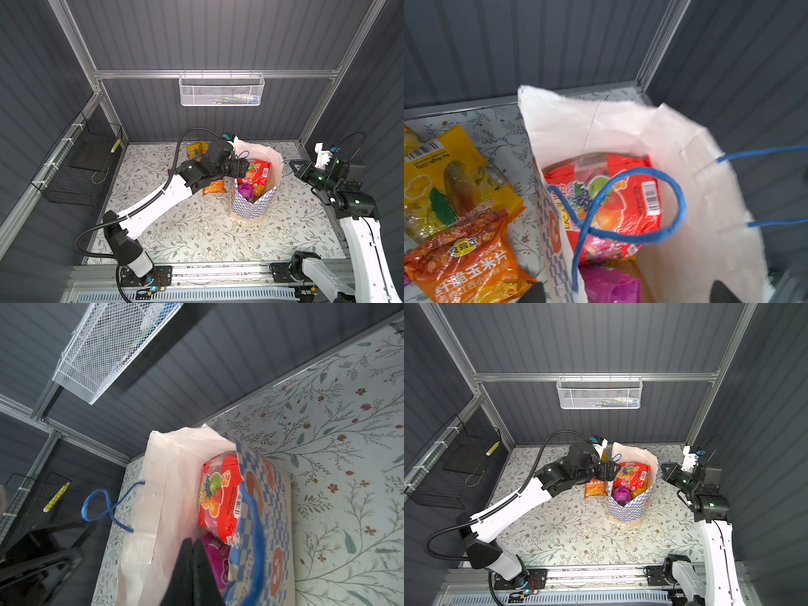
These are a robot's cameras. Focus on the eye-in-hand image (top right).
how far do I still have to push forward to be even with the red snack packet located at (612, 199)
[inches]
7.4 inches
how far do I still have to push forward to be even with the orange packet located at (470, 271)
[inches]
5.7 inches
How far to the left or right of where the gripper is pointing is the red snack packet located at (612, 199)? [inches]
left by 0.6 inches
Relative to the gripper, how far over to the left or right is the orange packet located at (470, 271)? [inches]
left by 8.6 inches
